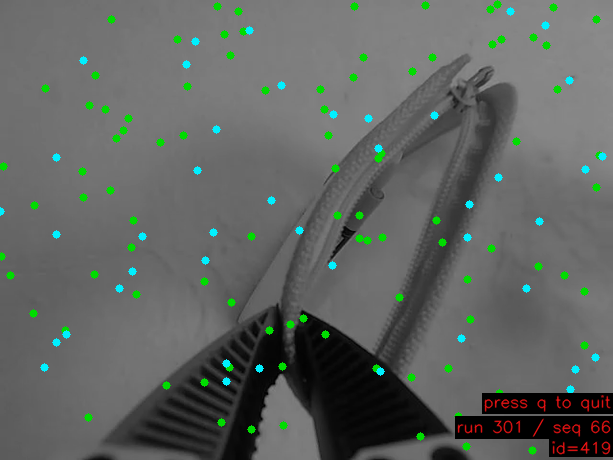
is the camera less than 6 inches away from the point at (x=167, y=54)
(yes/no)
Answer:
no
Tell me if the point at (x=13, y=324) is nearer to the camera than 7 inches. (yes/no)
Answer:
no
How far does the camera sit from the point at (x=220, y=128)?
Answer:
approximately 13.5 inches
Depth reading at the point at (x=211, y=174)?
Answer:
approximately 13.2 inches
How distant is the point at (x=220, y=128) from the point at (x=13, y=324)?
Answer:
approximately 8.3 inches
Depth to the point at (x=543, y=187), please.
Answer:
approximately 12.3 inches
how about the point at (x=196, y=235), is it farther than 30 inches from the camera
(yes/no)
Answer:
no
